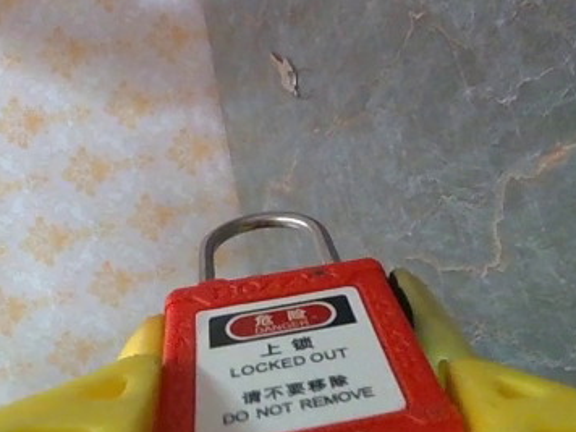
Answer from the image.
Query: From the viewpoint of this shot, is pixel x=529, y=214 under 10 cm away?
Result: No.
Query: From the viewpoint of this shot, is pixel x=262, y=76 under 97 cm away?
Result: Yes.
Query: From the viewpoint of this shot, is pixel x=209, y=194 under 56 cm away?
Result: No.
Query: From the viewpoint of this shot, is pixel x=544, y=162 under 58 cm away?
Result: Yes.
